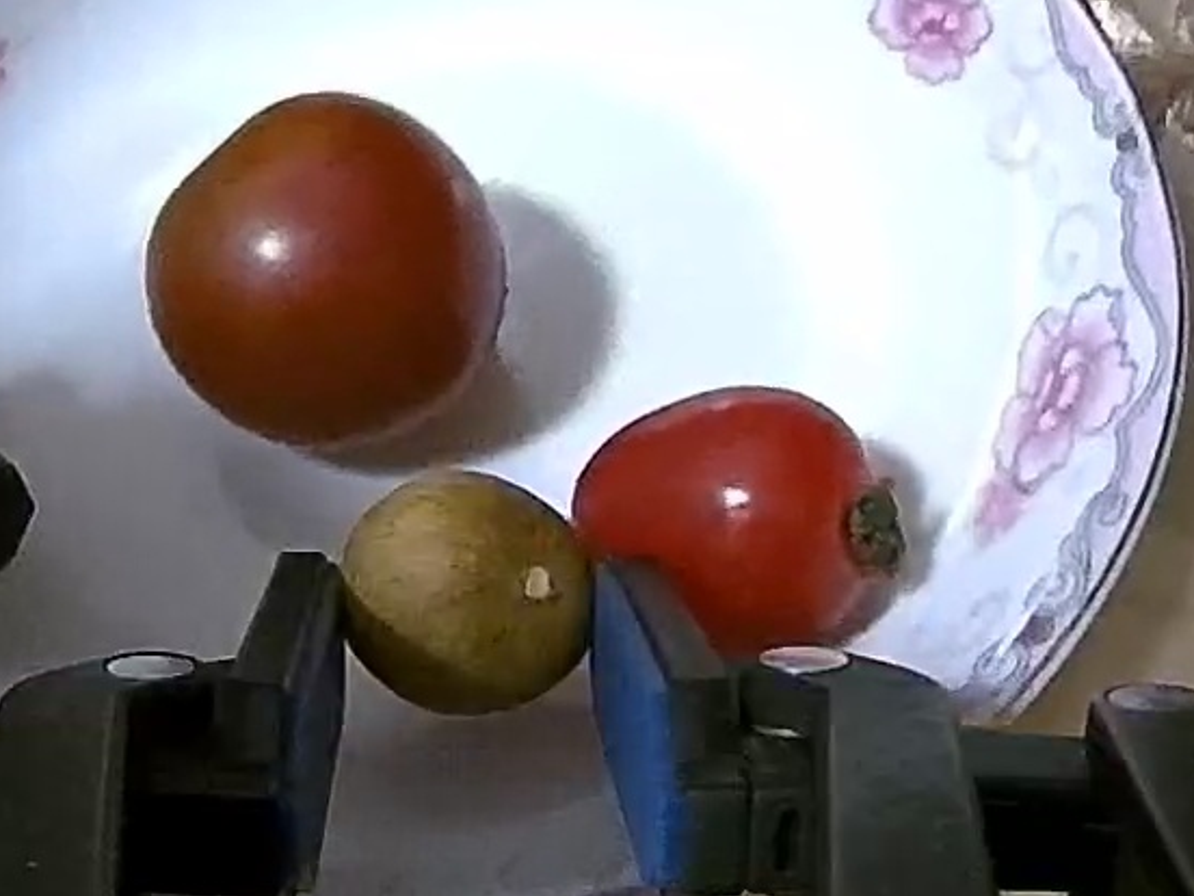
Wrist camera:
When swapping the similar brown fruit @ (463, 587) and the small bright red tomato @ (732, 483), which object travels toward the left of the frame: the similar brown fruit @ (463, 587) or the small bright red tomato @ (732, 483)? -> the small bright red tomato
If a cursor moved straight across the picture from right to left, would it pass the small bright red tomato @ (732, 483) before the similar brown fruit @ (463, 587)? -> yes
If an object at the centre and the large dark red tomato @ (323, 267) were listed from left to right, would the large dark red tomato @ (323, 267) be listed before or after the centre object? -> before
